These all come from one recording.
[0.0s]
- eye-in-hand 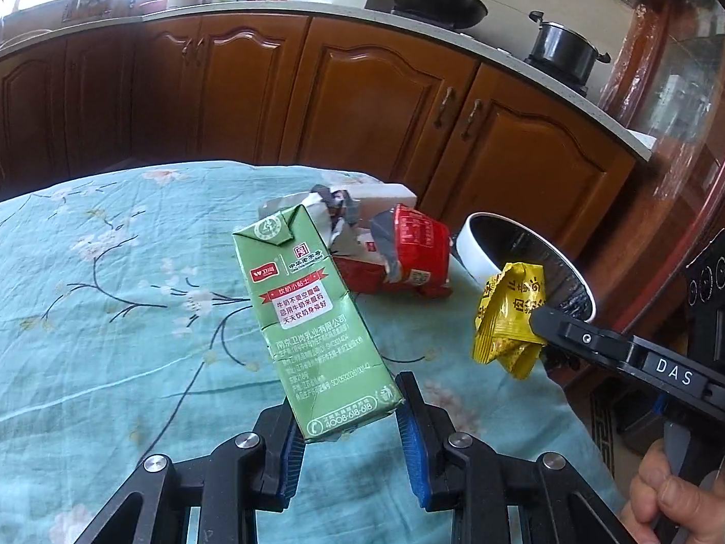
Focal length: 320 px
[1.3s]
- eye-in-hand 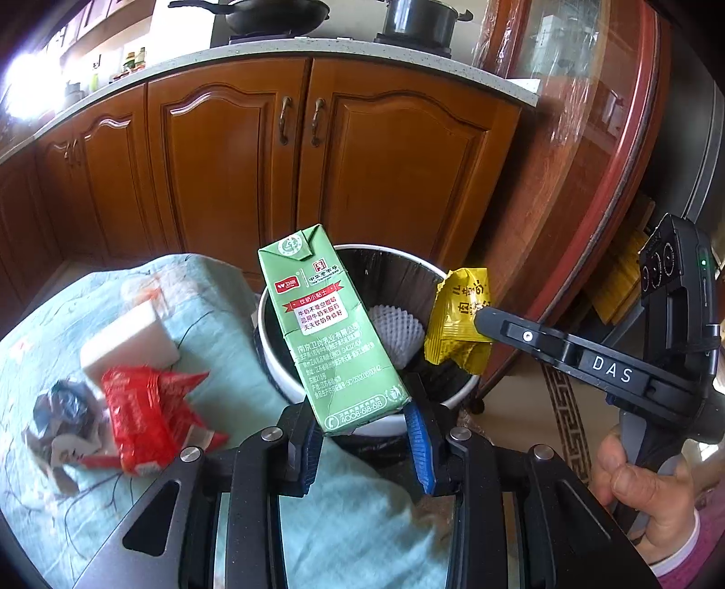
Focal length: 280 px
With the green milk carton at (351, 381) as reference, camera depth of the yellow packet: farther.
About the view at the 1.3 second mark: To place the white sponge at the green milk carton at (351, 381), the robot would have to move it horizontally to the right in the image.
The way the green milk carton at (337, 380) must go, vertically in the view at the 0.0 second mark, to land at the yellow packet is up.
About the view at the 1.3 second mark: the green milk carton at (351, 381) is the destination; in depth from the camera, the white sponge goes closer
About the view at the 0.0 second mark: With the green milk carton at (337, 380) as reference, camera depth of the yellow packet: farther.
